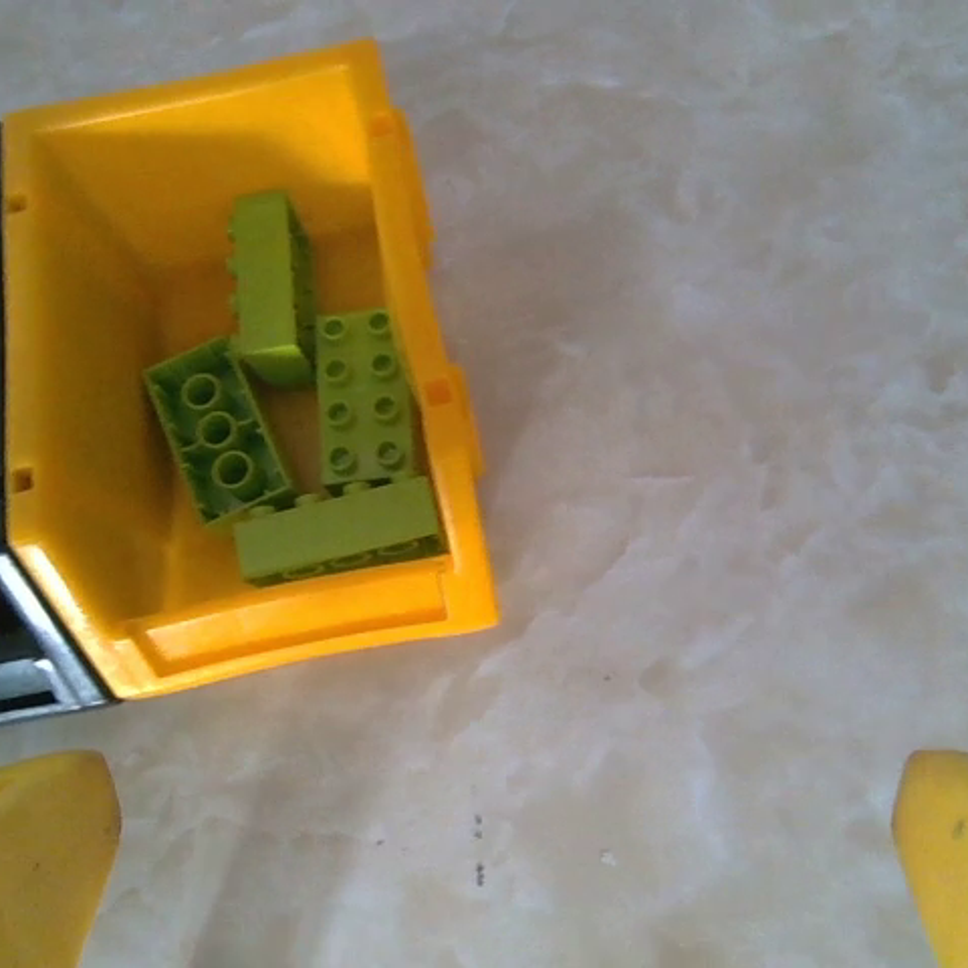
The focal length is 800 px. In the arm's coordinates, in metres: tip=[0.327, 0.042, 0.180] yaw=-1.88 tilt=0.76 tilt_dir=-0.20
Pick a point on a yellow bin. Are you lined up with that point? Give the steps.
Yellow bin: pixel (124, 182)
Going straight down, the gripper lands at: (557, 758)
Gap right in the picture: about -0.139 m
Gap up in the picture: about 0.185 m
Picture right, in the arm's axes = (cos(yaw), sin(yaw)) = (cos(-1.88), sin(-1.88)) = (-0.304, -0.953)
Picture up, in the arm's axes = (-sin(yaw), cos(yaw)) = (0.953, -0.304)
Move = gap right * picture right + gap up * picture up = -0.139 * (-0.304, -0.953) + 0.185 * (0.953, -0.304) = (0.219, 0.076) m
New position = tip + move = (0.327, 0.042) + (0.219, 0.076) = (0.546, 0.118) m
Distance to move = sqrt(0.219^2 + 0.076^2) = 0.232 m
Lined up (within 0.02 m)? 0.232 >= 0.02, so no
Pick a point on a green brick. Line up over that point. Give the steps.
Green brick: pixel (370, 525)
Going straight down, the gripper lands at: (557, 758)
Gap right in the picture: about -0.055 m
Gap up in the picture: about 0.070 m
Picture right, in the arm's axes = (cos(yaw), sin(yaw)) = (cos(-1.88), sin(-1.88)) = (-0.304, -0.953)
Picture up, in the arm's axes = (-sin(yaw), cos(yaw)) = (0.953, -0.304)
Move = gap right * picture right + gap up * picture up = -0.055 * (-0.304, -0.953) + 0.070 * (0.953, -0.304) = (0.083, 0.031) m
New position = tip + move = (0.327, 0.042) + (0.083, 0.031) = (0.410, 0.073) m
Distance to move = sqrt(0.083^2 + 0.031^2) = 0.089 m
Lined up before the move (within 0.02 m)? 0.089 >= 0.02, so no
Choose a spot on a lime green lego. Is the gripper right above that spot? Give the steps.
Lime green lego: pixel (222, 444)
Going straight down, the gripper lands at: (557, 758)
Gap right in the picture: about -0.109 m
Gap up in the picture: about 0.102 m
Picture right, in the arm's axes = (cos(yaw), sin(yaw)) = (cos(-1.88), sin(-1.88)) = (-0.304, -0.953)
Picture up, in the arm's axes = (-sin(yaw), cos(yaw)) = (0.953, -0.304)
Move = gap right * picture right + gap up * picture up = -0.109 * (-0.304, -0.953) + 0.102 * (0.953, -0.304) = (0.130, 0.073) m
New position = tip + move = (0.327, 0.042) + (0.130, 0.073) = (0.457, 0.115) m
Distance to move = sqrt(0.130^2 + 0.073^2) = 0.149 m
Lined up (within 0.02 m)? 0.149 >= 0.02, so no
